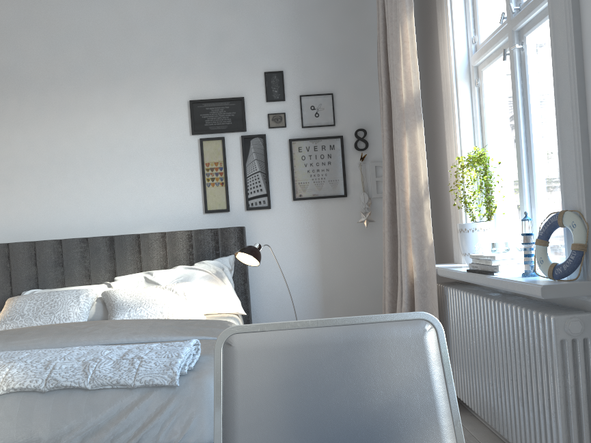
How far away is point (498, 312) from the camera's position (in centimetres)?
234

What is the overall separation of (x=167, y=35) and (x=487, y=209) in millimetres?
2481

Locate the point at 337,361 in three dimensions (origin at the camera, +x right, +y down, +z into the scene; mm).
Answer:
(76, 252, 1081)

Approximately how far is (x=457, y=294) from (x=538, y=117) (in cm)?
88

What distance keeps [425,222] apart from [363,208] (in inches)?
40.0

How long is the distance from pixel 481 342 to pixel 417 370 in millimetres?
1603

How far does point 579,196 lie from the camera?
6.28 ft

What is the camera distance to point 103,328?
8.88 feet

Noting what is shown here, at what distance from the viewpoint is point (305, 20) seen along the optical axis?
4.14 metres

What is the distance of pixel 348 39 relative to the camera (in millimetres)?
4139

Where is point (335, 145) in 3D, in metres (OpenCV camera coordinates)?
(0.27, -0.51, 4.11)

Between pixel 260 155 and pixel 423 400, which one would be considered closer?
pixel 423 400

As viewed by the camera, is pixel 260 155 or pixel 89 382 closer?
pixel 89 382

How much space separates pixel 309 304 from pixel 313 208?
2.12ft

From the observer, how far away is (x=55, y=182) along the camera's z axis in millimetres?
4045

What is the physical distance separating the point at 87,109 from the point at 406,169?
86.6 inches

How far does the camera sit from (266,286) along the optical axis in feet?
13.4

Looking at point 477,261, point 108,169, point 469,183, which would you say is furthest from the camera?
point 108,169

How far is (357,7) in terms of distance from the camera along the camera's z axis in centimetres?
415

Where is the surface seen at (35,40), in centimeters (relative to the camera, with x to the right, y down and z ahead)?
(-173, -120, 407)

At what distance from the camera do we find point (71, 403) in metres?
1.86

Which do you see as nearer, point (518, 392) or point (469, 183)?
point (518, 392)

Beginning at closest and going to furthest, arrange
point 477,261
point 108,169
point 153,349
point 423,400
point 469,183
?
1. point 423,400
2. point 153,349
3. point 477,261
4. point 469,183
5. point 108,169
